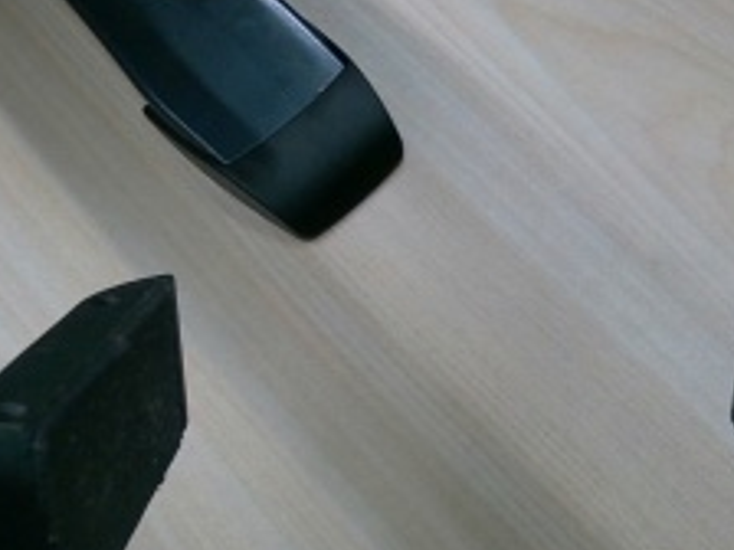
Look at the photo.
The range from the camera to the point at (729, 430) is 17 centimeters.
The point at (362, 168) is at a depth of 19 centimeters.
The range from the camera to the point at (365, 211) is 19 centimeters.
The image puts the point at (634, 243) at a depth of 19 centimeters.
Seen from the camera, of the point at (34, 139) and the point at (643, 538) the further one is the point at (34, 139).
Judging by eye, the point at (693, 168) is 19 centimeters from the camera.
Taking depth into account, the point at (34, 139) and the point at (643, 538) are 20 centimeters apart.
